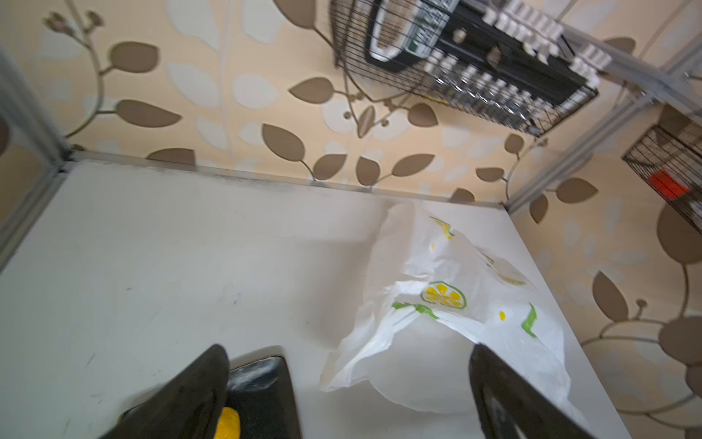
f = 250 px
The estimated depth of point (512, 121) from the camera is 0.38m.
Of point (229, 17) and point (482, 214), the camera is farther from point (482, 214).
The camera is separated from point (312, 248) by 0.52m.
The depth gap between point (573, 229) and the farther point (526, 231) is 0.12m.
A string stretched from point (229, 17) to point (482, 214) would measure 0.76m.
